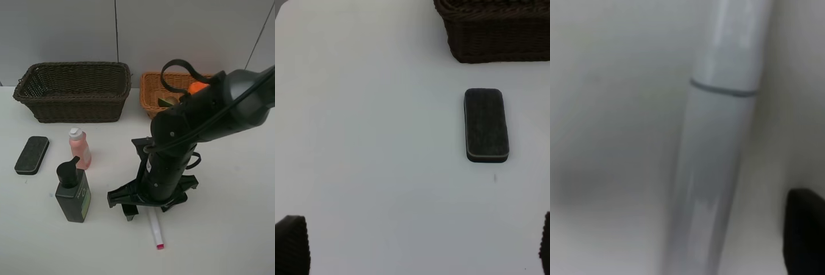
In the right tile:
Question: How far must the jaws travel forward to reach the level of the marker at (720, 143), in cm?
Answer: 0.7 centimetres

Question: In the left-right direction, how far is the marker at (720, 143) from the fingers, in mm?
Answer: 17 millimetres right

